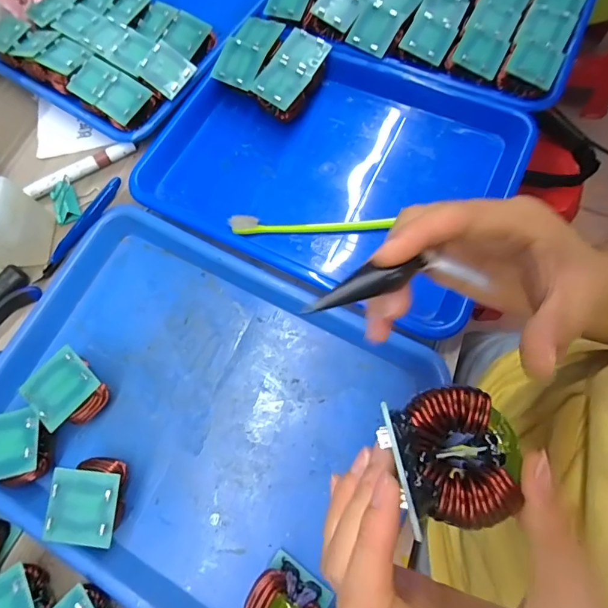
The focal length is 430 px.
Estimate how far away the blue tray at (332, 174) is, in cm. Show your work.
Opposite edges: (128, 181), (470, 314)
Real size ≈ 35.2 cm
Size in the image = √((470 − 128)² + (314 − 181)²) = 367 px
Distance from the camera = focal length × real size / size in the image = 430 × 35.2 / 367 = 41.2 cm
